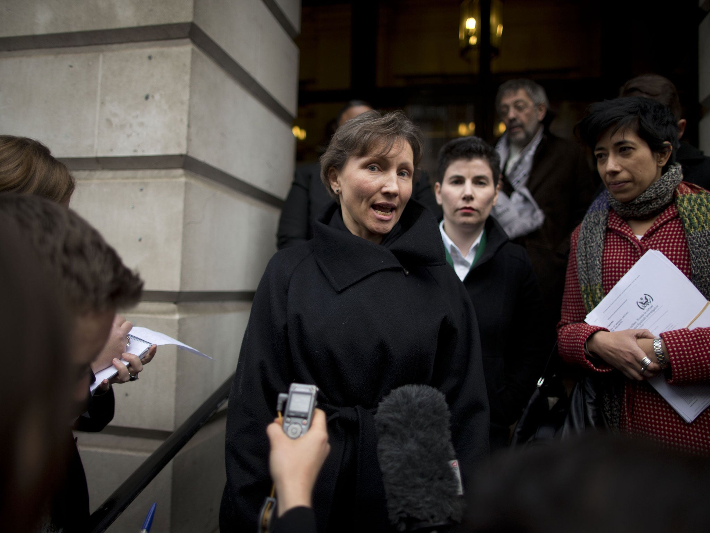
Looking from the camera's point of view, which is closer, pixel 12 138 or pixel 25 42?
pixel 12 138

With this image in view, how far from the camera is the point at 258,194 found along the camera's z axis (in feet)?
12.5

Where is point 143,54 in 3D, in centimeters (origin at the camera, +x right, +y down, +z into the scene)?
(-121, -121, 299)

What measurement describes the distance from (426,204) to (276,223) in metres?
1.21

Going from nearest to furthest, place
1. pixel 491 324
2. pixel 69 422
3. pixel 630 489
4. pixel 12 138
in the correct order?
pixel 630 489 < pixel 69 422 < pixel 12 138 < pixel 491 324

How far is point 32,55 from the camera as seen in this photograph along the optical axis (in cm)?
314

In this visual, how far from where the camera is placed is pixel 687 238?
2.20 meters

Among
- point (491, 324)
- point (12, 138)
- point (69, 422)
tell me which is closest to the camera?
point (69, 422)

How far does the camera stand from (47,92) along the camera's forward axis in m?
3.11

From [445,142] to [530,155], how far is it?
2.57m

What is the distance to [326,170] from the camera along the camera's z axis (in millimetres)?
2234

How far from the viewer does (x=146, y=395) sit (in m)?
2.85

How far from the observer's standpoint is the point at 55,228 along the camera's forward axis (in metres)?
1.02

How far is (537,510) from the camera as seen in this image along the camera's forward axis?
819mm

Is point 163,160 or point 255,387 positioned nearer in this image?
point 255,387

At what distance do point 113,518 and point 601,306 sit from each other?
2160 millimetres

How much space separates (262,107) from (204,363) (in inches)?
75.4

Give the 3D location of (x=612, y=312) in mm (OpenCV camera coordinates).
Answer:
(1121, 198, 2277)

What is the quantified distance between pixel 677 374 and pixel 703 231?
0.62m

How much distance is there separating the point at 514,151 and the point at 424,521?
126 inches

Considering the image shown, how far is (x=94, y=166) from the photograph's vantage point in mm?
3061

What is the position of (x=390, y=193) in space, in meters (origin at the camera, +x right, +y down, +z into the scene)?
(0.14, -0.28, 2.04)

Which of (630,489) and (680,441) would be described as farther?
(680,441)
